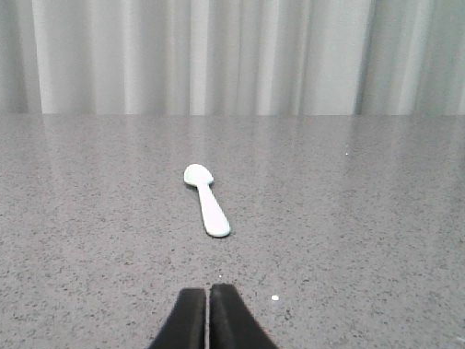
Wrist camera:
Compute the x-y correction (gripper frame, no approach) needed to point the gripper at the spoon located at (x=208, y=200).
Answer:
right by 0.9 centimeters, down by 9.4 centimeters
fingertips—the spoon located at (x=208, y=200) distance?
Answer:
33.6 centimeters
